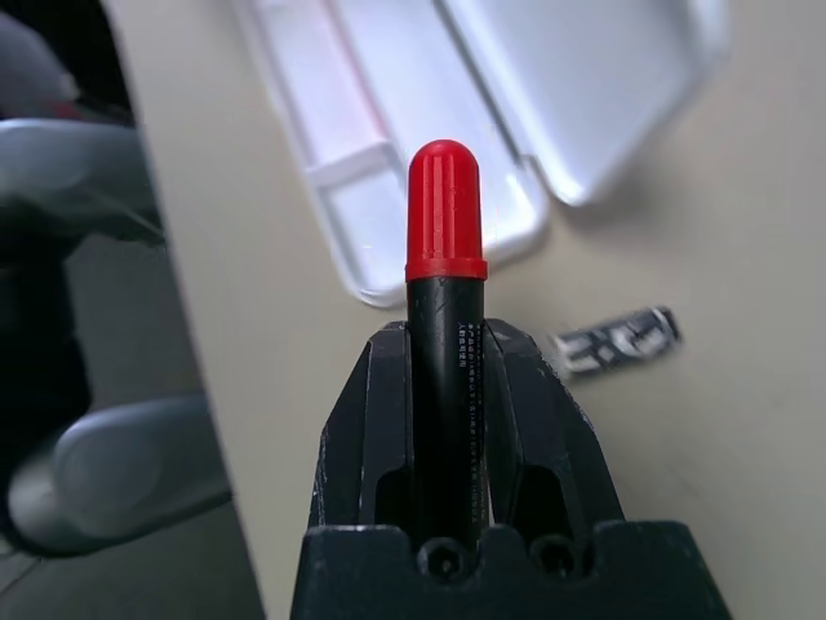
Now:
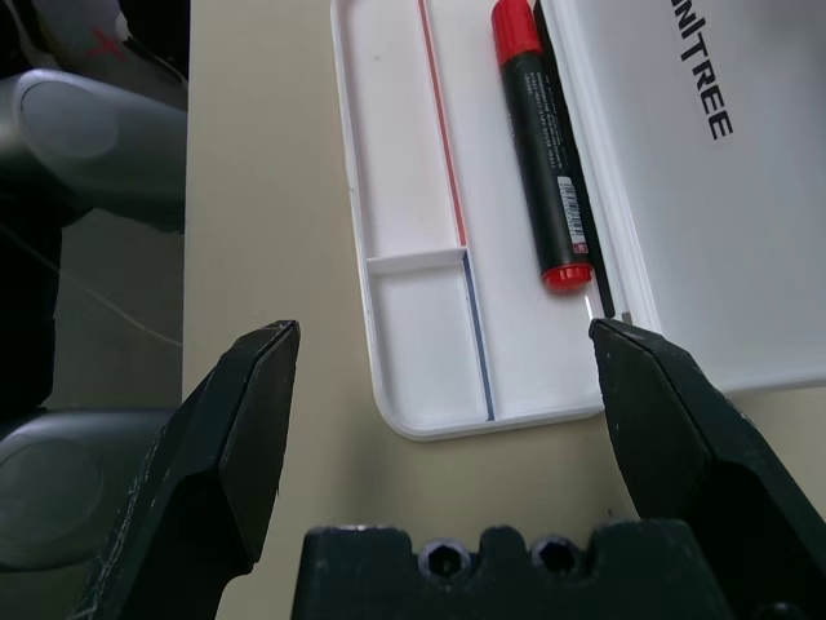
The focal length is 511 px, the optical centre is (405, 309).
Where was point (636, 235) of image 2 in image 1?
[521, 85]
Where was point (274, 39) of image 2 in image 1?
[189, 21]
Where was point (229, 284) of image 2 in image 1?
[204, 227]
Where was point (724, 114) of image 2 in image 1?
out of view
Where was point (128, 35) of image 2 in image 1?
[78, 93]
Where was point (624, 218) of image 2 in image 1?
[508, 76]
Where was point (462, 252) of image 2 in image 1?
[386, 145]
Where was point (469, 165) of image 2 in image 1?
[376, 76]
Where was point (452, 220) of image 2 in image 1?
[372, 123]
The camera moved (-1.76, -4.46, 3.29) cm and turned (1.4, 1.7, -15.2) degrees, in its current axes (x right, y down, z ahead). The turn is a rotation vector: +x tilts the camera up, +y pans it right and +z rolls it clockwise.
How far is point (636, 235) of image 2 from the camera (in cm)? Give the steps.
In image 1: (521, 85)
Lens distortion: small
With the camera's turn undone = (521, 85) rotated by (-1.4, -1.7, 15.2) degrees = (556, 137)
Shift in y = 137 - 235 = -98 px
Pixels from centre = 137 - 309 = -172 px
Depth = (focal length * move down - pixels from centre * move ahead) / shift = (511 * (-4.46) - (-172) * 3.29) / (-98) = (-2279.06 - (-565.88)) / (-98) = -1713.18 / (-98) = 17.5 cm
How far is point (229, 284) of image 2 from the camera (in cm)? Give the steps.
In image 1: (204, 227)
Lens distortion: small
With the camera's turn undone = (204, 227) rotated by (-1.4, -1.7, 15.2) degrees = (215, 187)
Shift in y = 187 - 284 = -97 px
Pixels from centre = 187 - 309 = -122 px
Depth = (focal length * move down - pixels from centre * move ahead) / shift = (511 * (-4.46) - (-122) * 3.29) / (-97) = (-2279.06 - (-401.38)) / (-97) = -1877.68 / (-97) = 19.4 cm
